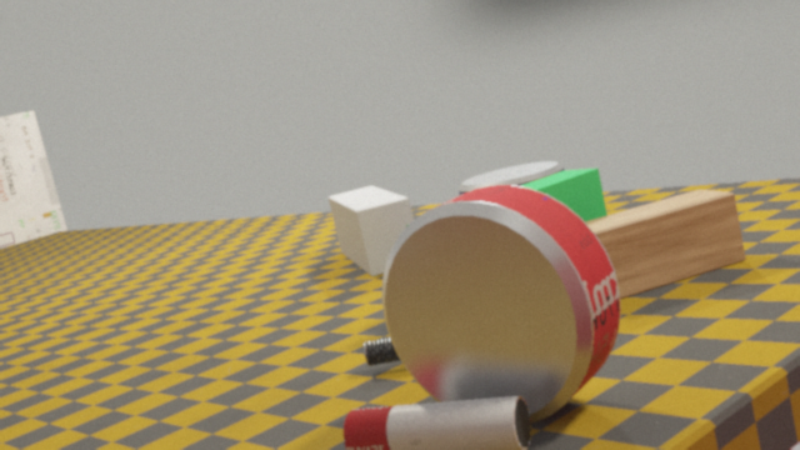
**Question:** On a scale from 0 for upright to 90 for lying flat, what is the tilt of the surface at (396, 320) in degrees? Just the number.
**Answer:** 0

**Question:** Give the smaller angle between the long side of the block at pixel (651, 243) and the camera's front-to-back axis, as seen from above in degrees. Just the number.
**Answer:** 75

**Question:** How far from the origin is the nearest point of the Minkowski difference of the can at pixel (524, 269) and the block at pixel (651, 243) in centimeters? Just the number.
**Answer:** 10.8

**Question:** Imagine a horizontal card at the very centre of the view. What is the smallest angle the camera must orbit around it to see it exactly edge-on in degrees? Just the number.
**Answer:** 9

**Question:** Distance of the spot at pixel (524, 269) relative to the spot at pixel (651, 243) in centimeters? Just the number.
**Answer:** 18.0

